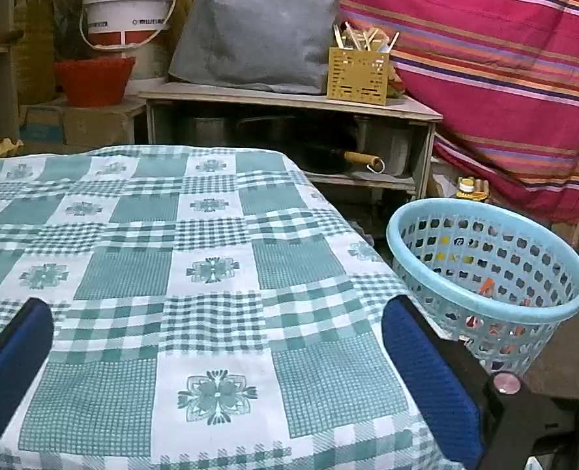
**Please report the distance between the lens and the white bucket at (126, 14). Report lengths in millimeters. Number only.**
985

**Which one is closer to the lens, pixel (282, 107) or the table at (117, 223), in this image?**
table at (117, 223)

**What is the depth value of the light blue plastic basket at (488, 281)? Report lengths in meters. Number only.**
0.525

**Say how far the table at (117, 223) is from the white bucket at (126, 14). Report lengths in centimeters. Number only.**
88.6

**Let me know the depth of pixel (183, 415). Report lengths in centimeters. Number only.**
22.0

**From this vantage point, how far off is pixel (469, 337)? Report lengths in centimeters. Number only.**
34.2

